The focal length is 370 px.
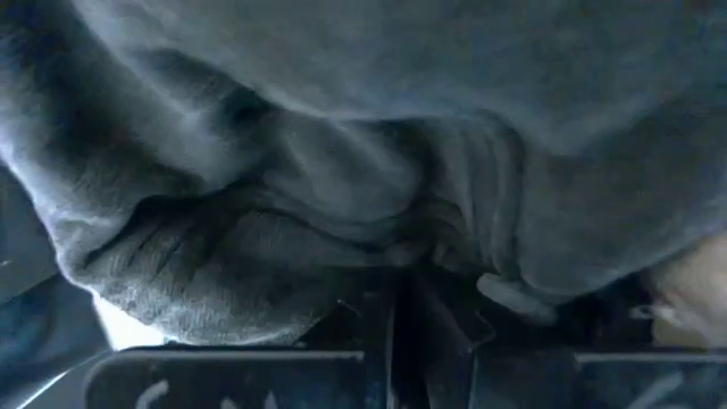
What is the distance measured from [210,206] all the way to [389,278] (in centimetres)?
5.8

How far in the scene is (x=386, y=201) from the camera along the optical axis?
0.099 metres

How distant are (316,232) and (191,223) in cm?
3.7

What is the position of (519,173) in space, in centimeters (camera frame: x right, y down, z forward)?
(3.7, -0.8, 8.9)

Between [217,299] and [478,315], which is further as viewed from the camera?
[217,299]

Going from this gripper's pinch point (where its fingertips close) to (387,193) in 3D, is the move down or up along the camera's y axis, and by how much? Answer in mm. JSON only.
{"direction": "up", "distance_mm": 22}

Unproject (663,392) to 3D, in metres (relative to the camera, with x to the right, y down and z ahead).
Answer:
(0.030, 0.019, 0.037)

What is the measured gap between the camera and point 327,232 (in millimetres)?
106

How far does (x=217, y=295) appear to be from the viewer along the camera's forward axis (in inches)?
4.15

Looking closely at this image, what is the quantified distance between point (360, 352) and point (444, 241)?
6.8 cm

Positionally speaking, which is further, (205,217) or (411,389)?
(205,217)

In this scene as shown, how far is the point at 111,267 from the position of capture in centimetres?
10.2

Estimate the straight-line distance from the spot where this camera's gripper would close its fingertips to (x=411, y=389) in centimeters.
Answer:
3.3

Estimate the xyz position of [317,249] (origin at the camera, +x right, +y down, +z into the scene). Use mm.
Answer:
(-14, 12, 106)

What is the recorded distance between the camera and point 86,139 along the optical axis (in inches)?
3.70

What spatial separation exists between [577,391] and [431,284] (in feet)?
0.161

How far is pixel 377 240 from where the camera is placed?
103mm

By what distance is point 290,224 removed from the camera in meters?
0.107

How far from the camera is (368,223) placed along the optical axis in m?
0.102

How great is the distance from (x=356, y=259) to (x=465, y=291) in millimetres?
33

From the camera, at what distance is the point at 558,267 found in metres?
0.089

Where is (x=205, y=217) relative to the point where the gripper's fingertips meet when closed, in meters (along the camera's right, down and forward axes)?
(-0.058, -0.015, 0.000)

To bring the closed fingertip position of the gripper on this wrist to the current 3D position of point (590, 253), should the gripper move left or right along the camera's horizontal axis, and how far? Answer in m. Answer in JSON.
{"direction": "right", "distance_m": 0.042}

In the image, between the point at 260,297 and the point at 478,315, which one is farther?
the point at 260,297
